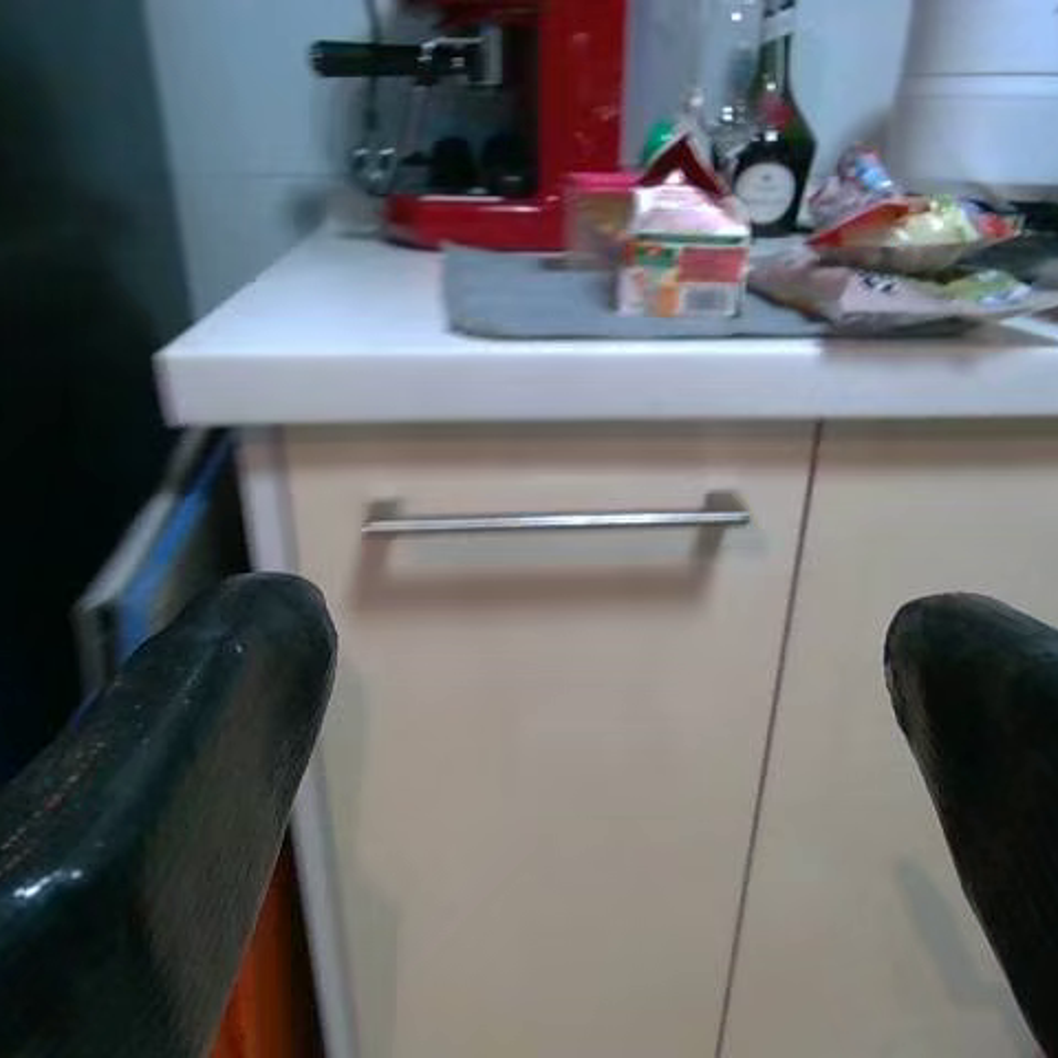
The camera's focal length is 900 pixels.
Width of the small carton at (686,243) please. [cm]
My estimate is 6.5 cm.

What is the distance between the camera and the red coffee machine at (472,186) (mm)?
Close to 807 mm.

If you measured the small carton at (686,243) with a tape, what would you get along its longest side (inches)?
3.6 in.

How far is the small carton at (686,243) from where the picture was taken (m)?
It's 0.489 m away.

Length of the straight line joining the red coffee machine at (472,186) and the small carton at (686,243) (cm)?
The distance is about 38.2 cm.

